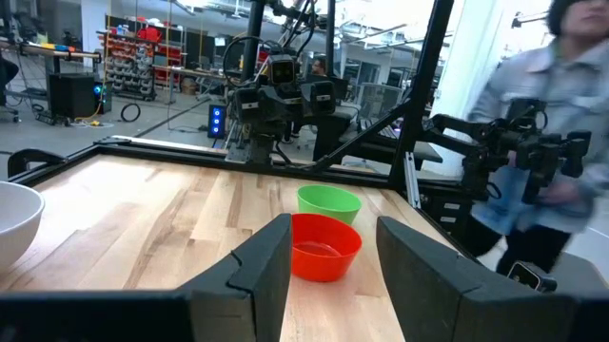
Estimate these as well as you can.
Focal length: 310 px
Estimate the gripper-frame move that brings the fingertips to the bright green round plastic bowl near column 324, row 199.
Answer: Right 0.8 inches, down 6.7 inches, forward 15.4 inches.
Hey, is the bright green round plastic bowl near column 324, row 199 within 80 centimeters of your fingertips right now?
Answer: Yes.
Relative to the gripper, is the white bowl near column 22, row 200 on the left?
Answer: Yes.
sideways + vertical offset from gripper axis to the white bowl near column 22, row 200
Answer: Left 12.1 inches, down 3.1 inches.
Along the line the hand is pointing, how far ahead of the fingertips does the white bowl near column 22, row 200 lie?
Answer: 7.5 inches.
